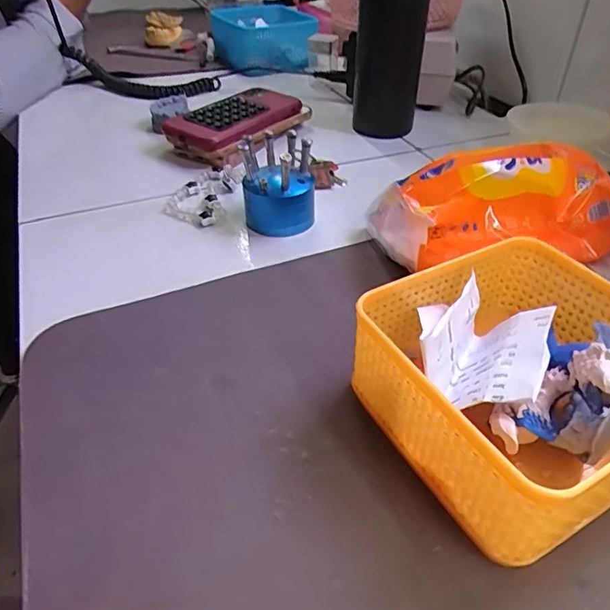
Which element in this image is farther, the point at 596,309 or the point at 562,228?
the point at 562,228

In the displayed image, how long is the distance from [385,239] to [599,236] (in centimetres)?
16.1

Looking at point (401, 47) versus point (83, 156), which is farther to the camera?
point (83, 156)

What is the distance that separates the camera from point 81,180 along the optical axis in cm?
72.3

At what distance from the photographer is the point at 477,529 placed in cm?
21.4

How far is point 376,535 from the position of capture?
224 mm

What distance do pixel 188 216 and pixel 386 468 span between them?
0.286 m

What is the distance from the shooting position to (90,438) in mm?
265

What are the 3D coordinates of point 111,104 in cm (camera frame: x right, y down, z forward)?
(-26.1, -27.1, 70.1)

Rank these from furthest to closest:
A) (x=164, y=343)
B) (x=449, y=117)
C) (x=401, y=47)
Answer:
(x=449, y=117)
(x=401, y=47)
(x=164, y=343)

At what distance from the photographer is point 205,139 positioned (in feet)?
1.645

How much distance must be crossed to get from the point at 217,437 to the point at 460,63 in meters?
0.640

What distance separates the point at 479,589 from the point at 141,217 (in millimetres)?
392

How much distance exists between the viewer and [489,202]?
14.10 inches

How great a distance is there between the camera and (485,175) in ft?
1.140

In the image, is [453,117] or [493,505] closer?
[493,505]

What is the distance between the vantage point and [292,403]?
0.283 metres

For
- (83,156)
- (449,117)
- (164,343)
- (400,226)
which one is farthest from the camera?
(83,156)

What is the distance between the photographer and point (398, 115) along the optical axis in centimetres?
58.0

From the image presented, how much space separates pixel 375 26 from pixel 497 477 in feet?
1.571

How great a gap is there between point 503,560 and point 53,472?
0.213m

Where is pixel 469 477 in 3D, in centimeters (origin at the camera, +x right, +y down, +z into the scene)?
(6.8, 7.1, 20.4)

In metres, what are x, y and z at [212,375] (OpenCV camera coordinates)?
(-0.055, 0.042, 0.301)
